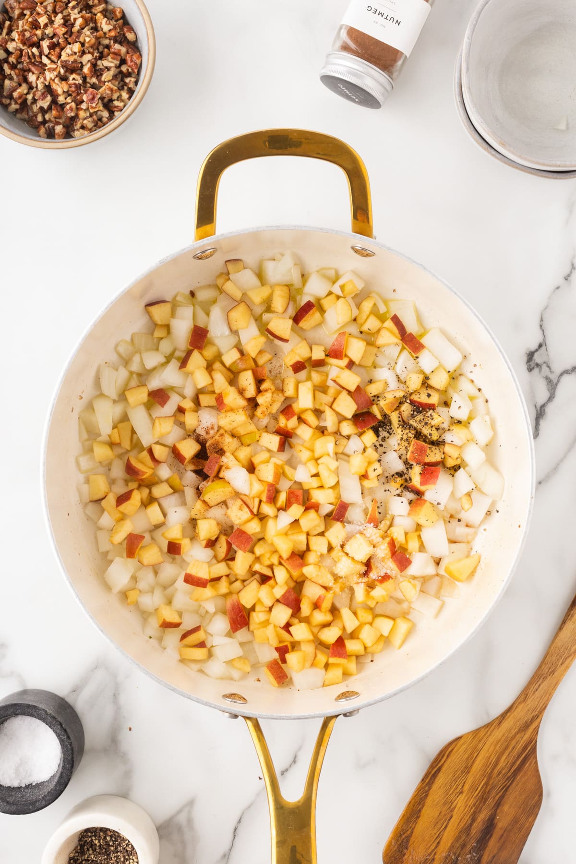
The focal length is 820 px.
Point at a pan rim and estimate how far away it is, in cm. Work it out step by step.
Pixel: (351, 705)
Edge pixels: (161, 259), (416, 681)
Apparent size = √((416 - 161)² + (681 - 259)²) = 493 px
Actual size ≈ 28.1 cm
Depth = focal length × actual size / apparent size = 820 × 28.1 / 493 = 46.7 cm
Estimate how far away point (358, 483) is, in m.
0.529
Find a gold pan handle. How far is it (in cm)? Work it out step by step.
Pixel: (278, 150)
Edge pixels: (200, 172), (365, 170)
Apparent size = √((365 - 200)² + (172 - 170)²) = 165 px
Actual size ≈ 9.3 cm
Depth = focal length × actual size / apparent size = 820 × 9.3 / 165 = 46.2 cm
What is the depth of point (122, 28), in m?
0.512
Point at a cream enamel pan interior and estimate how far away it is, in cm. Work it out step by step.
Pixel: (490, 535)
Edge pixels: (45, 479), (532, 459)
Apparent size = √((532 - 45)² + (479 - 459)²) = 487 px
Actual size ≈ 29.8 cm
Depth = focal length × actual size / apparent size = 820 × 29.8 / 487 = 50.2 cm
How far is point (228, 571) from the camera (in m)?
0.519
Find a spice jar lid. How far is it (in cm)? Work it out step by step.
Pixel: (356, 79)
Edge pixels: (325, 63), (388, 96)
Apparent size = √((388 - 325)² + (96 - 63)²) = 71 px
Actual size ≈ 4.4 cm
Depth = focal length × actual size / apparent size = 820 × 4.4 / 71 = 50.8 cm
